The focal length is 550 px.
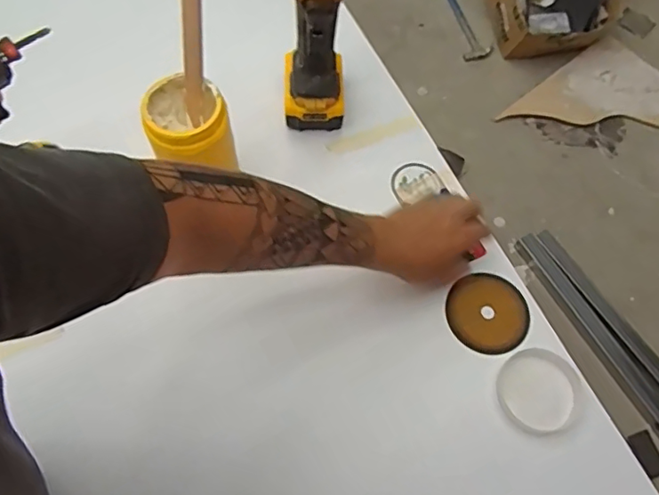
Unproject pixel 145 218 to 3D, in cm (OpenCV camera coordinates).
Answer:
(-11.5, -1.8, 34.4)

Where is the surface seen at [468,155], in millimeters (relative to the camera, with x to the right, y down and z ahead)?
(462, -306, 1833)

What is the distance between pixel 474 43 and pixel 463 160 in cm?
49.7

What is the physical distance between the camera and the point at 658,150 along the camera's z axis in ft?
6.085

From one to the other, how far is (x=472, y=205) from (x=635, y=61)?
1.749m

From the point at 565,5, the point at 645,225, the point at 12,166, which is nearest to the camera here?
the point at 12,166

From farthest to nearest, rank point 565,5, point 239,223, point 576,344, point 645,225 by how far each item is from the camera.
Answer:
point 565,5
point 645,225
point 576,344
point 239,223

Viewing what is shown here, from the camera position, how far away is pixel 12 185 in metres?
0.257

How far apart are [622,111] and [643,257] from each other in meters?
0.564

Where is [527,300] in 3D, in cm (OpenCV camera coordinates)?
(24.4, 6.5, 67.8)

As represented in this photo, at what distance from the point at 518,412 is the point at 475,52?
5.472 feet

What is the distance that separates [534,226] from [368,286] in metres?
1.200

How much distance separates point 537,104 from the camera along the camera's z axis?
1.914 m

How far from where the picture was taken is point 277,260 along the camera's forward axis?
18.54 inches

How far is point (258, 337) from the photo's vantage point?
647mm

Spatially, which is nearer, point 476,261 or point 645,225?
point 476,261

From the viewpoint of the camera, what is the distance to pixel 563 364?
625 millimetres

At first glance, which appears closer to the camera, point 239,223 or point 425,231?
point 239,223

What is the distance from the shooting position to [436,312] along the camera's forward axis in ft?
2.126

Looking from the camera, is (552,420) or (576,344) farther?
(576,344)

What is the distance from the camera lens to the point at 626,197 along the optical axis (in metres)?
1.752

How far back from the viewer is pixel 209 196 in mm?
396

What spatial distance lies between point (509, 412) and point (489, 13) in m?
1.845
